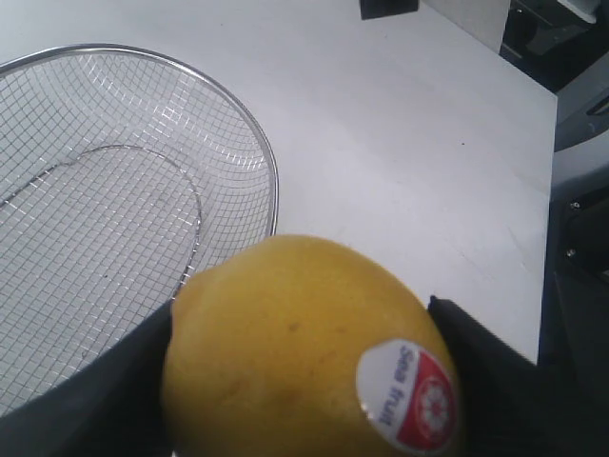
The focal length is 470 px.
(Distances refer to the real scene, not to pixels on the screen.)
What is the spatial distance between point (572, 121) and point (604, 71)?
0.671ft

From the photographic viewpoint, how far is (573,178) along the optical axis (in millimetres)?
586

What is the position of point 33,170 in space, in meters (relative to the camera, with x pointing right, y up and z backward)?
(-0.186, 0.025, -0.327)

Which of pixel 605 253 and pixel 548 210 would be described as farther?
pixel 548 210

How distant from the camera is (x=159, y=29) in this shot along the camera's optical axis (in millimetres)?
458

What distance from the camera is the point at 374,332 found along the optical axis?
8.1 cm

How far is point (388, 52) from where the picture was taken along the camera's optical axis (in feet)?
1.928

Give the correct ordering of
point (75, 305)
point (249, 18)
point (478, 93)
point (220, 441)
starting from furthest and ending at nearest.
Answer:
point (478, 93), point (249, 18), point (75, 305), point (220, 441)

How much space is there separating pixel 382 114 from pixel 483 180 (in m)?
0.138

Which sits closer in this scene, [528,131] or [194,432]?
[194,432]

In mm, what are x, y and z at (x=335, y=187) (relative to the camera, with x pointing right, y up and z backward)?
(31, 19, -447)

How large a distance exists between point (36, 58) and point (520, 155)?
526 mm

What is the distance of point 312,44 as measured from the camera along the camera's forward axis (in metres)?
0.539

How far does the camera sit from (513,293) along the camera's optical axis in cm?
46.6

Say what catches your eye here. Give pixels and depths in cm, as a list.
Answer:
- basket (270,189): 33.0 cm
- red-and-white sticker (408,394): 7.7 cm
- lemon (295,342): 7.8 cm

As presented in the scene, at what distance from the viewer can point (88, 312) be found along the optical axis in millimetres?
303

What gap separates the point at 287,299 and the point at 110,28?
0.432m

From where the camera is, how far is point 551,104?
0.675m
